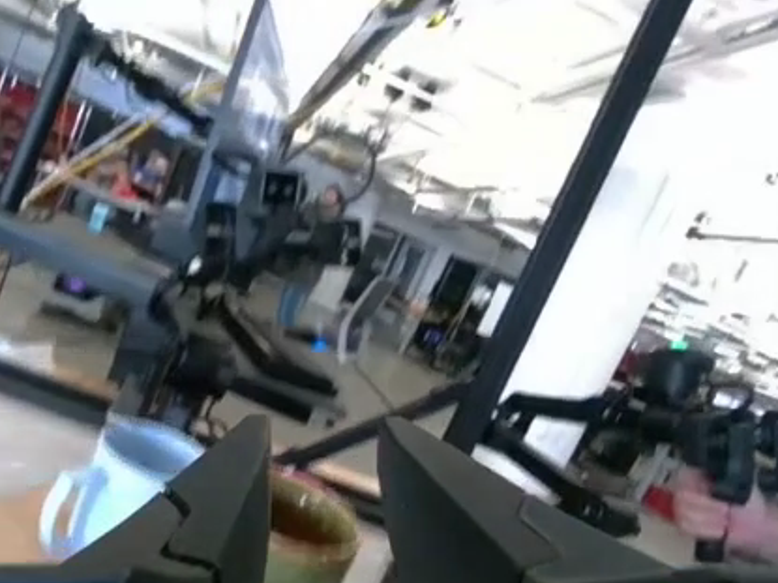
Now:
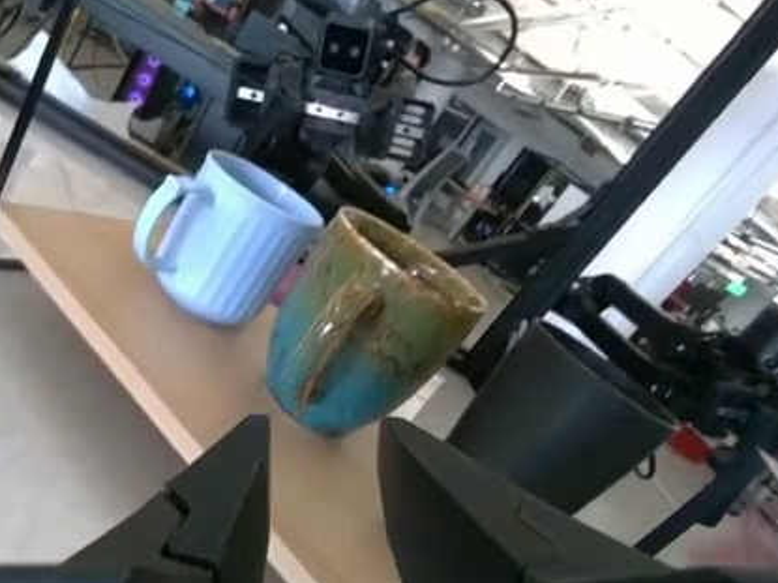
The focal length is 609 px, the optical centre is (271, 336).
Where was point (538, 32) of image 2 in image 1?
[435, 158]
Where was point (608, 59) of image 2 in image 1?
[500, 173]
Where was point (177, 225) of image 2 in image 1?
[78, 512]
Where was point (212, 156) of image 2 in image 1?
[106, 433]
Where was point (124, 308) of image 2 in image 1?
out of view
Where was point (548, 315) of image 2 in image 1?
[476, 450]
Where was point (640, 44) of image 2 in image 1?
[524, 154]
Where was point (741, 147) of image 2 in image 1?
[636, 226]
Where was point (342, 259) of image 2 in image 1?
hidden
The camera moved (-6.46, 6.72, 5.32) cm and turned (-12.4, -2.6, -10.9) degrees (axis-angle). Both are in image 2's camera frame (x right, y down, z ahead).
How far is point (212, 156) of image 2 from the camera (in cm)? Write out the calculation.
Same point in image 1: (106, 433)
Lens distortion: small
With the camera's turn undone = (106, 433) rotated by (12.4, 2.6, 10.9) degrees = (133, 271)
Parallax in y = 271 - 156 = 115 px
Pixels from centre = 271 - 336 = -65 px
Depth = (focal length * move down - pixels from centre * move ahead) / parallax = (609 * 6.72 - (-65) * 5.32) / 115 = (4092.48 - (-345.8)) / 115 = 4438.28 / 115 = 38.6 cm
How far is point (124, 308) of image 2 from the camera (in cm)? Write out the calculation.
Same point in image 1: out of view, so can't triangulate
Estimated depth ~ 35.0 cm
